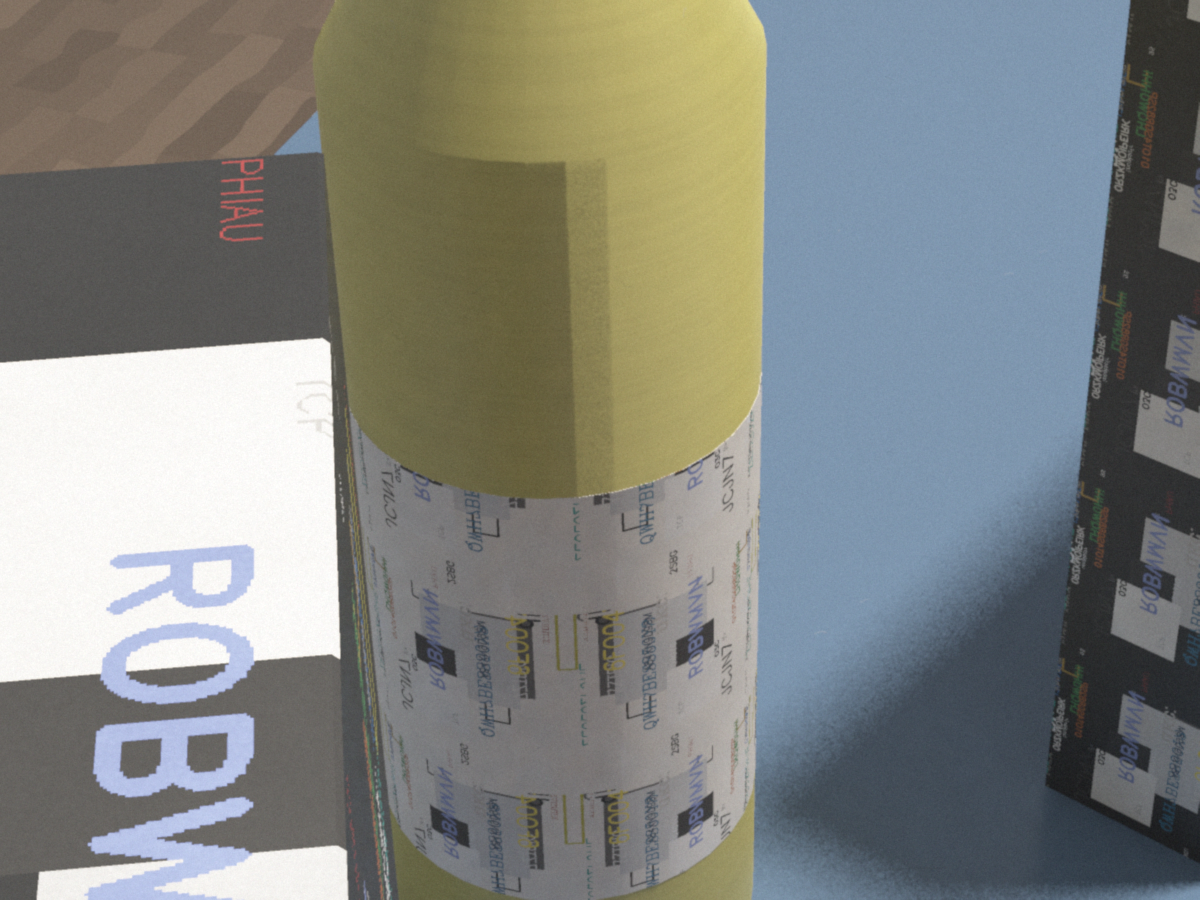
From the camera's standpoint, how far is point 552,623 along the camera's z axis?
0.540 m

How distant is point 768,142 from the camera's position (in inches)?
36.76

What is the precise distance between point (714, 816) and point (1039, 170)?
1.272ft

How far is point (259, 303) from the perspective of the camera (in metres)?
0.321

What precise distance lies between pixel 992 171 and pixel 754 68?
0.431m

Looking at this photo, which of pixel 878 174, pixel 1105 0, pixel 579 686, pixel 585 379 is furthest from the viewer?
pixel 1105 0

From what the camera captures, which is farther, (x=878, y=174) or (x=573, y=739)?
(x=878, y=174)

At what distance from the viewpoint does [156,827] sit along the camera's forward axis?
25.0 centimetres

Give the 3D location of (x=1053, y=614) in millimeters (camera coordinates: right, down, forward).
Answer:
(125, 45, 725)

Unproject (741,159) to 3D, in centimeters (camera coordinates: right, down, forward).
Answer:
(2.7, -5.5, 50.0)

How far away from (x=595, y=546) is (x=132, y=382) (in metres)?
0.229

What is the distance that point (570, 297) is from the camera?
0.492 m

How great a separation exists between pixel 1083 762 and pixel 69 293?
394 mm

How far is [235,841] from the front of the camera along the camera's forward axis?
0.814 ft

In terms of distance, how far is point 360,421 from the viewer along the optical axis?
0.539 meters

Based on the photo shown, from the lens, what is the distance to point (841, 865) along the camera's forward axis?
2.137 feet

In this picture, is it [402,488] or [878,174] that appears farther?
[878,174]

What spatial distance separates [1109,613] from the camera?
626mm

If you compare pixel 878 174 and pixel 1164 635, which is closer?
pixel 1164 635

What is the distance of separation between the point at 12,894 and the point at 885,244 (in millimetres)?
662

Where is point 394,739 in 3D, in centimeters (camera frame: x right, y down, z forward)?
(-4.6, 6.5, 59.1)

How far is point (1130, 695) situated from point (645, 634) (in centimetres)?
14.9

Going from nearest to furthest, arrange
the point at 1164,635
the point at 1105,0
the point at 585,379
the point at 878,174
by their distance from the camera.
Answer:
the point at 585,379, the point at 1164,635, the point at 878,174, the point at 1105,0
